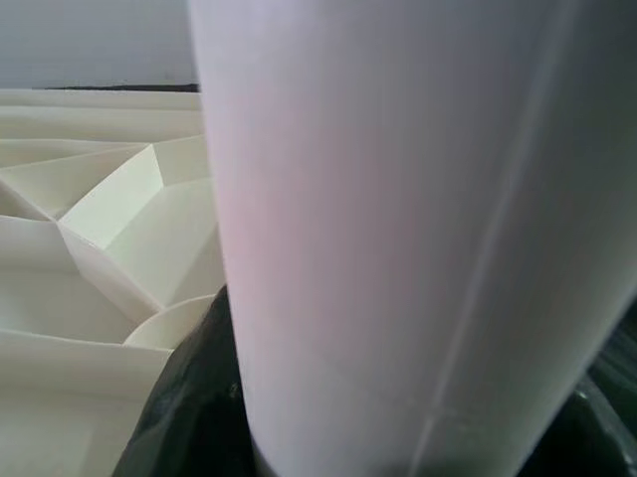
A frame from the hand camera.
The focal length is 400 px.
**Question:** Estimate the distance from the camera to the surface at 417,387. Measure in millimeters. Reply in plain English.
**Answer:** The photo places the surface at 417,387 at a depth of 56 mm.

**Question:** Distance from the surface at 598,104 to the surface at 534,263? Measure in millimeters. Reply in plain English.
**Answer:** The surface at 534,263 and the surface at 598,104 sit about 18 mm from each other.

**Question:** Say the depth of the surface at 534,263. Measure in millimeters. Reply in plain English.
**Answer:** The surface at 534,263 has a depth from the camera of 47 mm.

**Question:** How far off is the surface at 417,387 from the surface at 436,372? Measure in millimeters. Reply in plain English.
**Answer:** The distance of the surface at 436,372 from the surface at 417,387 is about 4 mm.

**Question:** What is the depth value of the surface at 544,361? Measure in millimeters. Reply in plain English.
**Answer:** The distance between the lens and the surface at 544,361 is 57 mm.

**Question:** the depth at the surface at 598,104? Measure in millimeters. Reply in plain English.
**Answer:** In this image, the depth of the surface at 598,104 is roughly 40 mm.

**Question:** Need depth of the surface at 436,372 from the camera. Measure in millimeters. Reply in plain English.
**Answer:** The range from the camera to the surface at 436,372 is 55 mm.

**Question:** What distance is the surface at 408,400 from the camera at? Measure in millimeters. Reply in plain English.
**Answer:** From the look of it, the surface at 408,400 is 58 mm from the camera.

